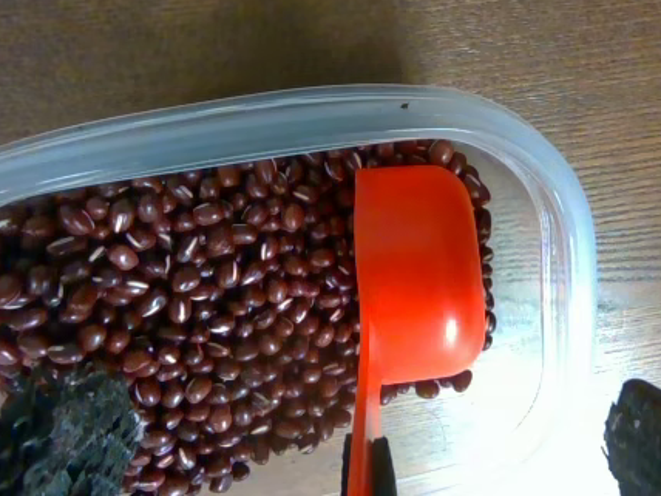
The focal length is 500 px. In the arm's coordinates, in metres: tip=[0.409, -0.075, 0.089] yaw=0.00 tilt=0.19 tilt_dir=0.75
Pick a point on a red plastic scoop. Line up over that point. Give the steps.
Red plastic scoop: at (420, 289)
Where the gripper would land: (351, 285)
Gap right in the image ~ 0.014 m
Gap up in the image ~ 0.009 m
Image right, in the arm's axes = (cos(yaw), sin(yaw)) = (cos(0.00), sin(0.00)) = (1.000, 0.000)
Image up, in the arm's axes = (-sin(yaw), cos(yaw)) = (0.000, 1.000)
Move = gap right * image right + gap up * image up = 0.014 * (1.000, 0.000) + 0.009 * (0.000, 1.000) = (0.014, 0.009) m
Target = tip + move = (0.409, -0.075) + (0.014, 0.009) = (0.423, -0.066) m
Distance to move = sqrt(0.014**2 + 0.009**2) = 0.017 m
Lined up before the move (within 0.02 m)? 0.017 < 0.02, so yes
